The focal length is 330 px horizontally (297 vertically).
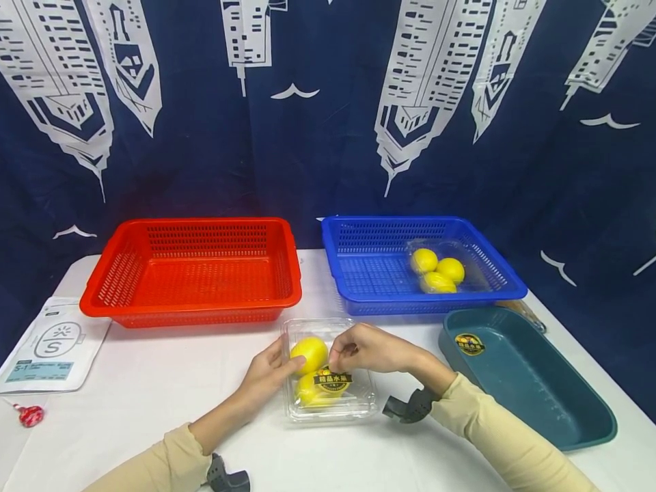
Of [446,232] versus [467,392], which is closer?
[467,392]

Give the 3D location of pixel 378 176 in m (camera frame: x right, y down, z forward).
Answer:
(0.103, -0.157, 0.680)

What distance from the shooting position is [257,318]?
1.899 feet

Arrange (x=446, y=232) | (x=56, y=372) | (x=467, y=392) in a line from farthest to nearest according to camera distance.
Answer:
(x=446, y=232)
(x=56, y=372)
(x=467, y=392)

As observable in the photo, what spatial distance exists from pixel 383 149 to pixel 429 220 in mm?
229

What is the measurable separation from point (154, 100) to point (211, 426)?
51.6cm

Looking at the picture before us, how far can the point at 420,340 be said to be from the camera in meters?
0.616

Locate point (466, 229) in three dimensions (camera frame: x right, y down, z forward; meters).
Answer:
(0.311, -0.041, 0.770)

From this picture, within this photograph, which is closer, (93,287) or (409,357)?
(409,357)

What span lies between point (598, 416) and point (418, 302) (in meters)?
0.296

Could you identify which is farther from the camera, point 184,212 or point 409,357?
point 184,212

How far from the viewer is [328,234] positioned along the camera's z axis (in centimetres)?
67.9

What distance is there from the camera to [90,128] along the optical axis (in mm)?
508

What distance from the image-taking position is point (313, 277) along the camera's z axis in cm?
73.2

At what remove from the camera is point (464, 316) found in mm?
638

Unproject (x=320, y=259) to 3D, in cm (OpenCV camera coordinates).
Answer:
(-1.9, 3.5, 77.0)

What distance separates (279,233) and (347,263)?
178 mm

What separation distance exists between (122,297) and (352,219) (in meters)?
0.494

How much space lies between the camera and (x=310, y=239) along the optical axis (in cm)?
76.0

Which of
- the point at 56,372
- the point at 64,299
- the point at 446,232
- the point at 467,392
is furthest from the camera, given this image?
the point at 446,232

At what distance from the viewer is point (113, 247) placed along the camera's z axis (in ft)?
1.851

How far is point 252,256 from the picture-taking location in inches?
29.35

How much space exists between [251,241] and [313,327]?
0.960 feet
